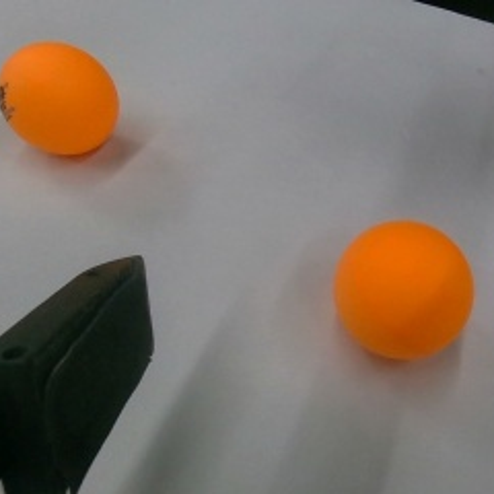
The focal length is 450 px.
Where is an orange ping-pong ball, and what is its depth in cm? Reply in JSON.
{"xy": [404, 293], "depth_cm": 11.3}
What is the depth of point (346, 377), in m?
0.131
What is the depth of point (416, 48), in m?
0.290
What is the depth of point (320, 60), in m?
0.259
